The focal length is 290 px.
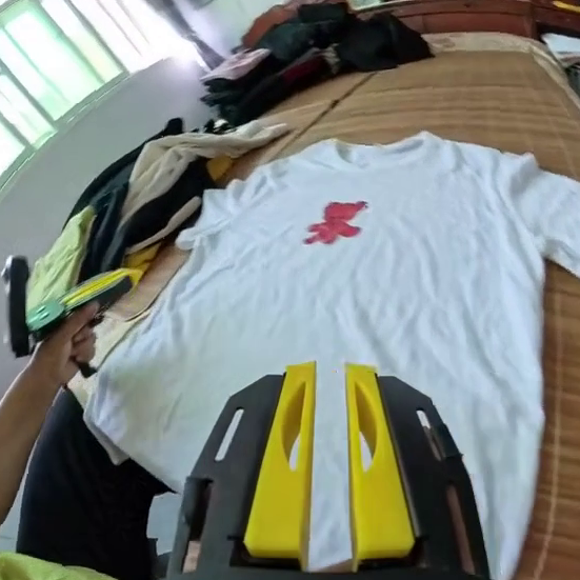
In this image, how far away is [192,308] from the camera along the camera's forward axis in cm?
46.1

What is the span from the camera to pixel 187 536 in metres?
0.051

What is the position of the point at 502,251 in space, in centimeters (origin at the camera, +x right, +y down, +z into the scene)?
(23.7, -6.1, 28.6)

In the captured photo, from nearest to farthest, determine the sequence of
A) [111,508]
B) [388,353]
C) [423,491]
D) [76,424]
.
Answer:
[423,491] < [388,353] < [111,508] < [76,424]

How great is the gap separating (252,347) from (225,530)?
0.293 metres

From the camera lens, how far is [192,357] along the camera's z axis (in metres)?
0.373

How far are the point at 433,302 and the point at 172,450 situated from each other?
32.8 centimetres

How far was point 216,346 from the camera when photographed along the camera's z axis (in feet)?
1.215

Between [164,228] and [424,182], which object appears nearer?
[424,182]

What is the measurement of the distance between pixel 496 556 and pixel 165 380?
398 millimetres

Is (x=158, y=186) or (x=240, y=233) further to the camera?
(x=158, y=186)

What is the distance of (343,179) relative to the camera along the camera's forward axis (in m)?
0.530

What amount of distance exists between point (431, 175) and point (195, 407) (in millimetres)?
480

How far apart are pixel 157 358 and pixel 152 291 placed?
0.229 meters

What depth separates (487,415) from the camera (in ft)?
0.586

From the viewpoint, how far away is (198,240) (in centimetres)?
58.6

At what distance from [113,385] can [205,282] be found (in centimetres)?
22.3

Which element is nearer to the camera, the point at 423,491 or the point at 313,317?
the point at 423,491

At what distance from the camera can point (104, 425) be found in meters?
0.373

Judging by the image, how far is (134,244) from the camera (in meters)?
0.689

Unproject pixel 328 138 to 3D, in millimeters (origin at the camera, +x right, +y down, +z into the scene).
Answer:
(83, -384, 708)

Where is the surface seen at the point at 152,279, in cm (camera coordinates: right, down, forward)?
(-30.1, -3.6, 62.6)

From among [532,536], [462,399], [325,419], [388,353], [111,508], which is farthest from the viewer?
[111,508]
